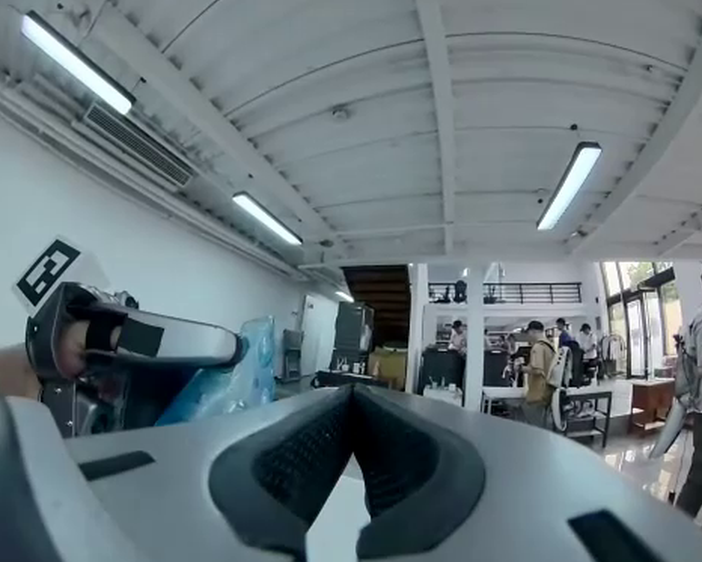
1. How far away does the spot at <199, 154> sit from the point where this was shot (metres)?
1.94 m
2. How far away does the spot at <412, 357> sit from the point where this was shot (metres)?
3.40 m
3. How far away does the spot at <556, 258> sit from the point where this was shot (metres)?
2.68 m
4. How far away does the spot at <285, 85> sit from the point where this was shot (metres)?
1.28 m
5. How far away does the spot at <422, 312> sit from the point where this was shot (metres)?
4.01 m
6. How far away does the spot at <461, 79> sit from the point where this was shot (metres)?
1.11 m
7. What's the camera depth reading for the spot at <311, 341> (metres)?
5.69 m
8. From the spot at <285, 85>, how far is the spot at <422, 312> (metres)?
3.81 m
